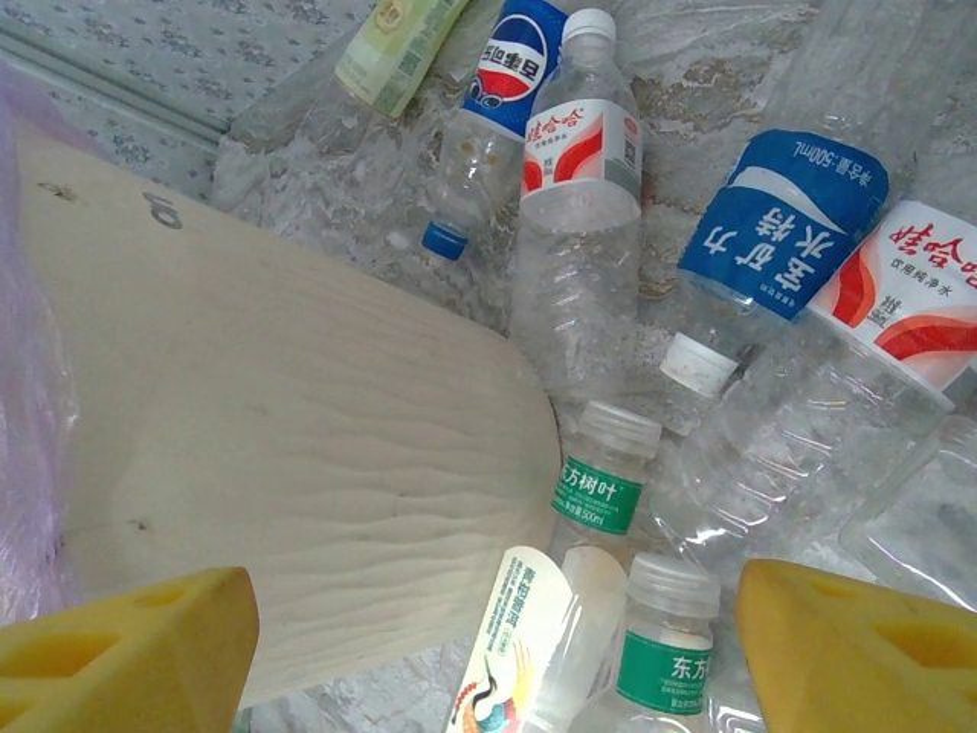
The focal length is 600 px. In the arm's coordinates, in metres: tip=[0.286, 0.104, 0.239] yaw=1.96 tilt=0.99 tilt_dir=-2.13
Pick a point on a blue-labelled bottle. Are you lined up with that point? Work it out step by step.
Blue-labelled bottle: pixel (860, 95)
Going straight down, the gripper lands at: (845, 560)
Error right in the image ≈ 0.046 m
Error up in the image ≈ 0.207 m
Image right, in the arm's axes = (cos(yaw), sin(yaw)) = (cos(1.96), sin(1.96)) = (-0.379, 0.925)
Image up, in the arm's axes = (-sin(yaw), cos(yaw)) = (-0.925, -0.379)
Move = error right · image right + error up · image up = 0.046 · (-0.379, 0.925) + 0.207 · (-0.925, -0.379) = (-0.209, -0.036) m
Target = tip + move = (0.286, 0.104) + (-0.209, -0.036) = (0.077, 0.068) m
Length of the move = √((-0.209)² + (-0.036)²) = 0.212 m
Lined up (within 0.02 m)? 0.212 ≥ 0.02, so no
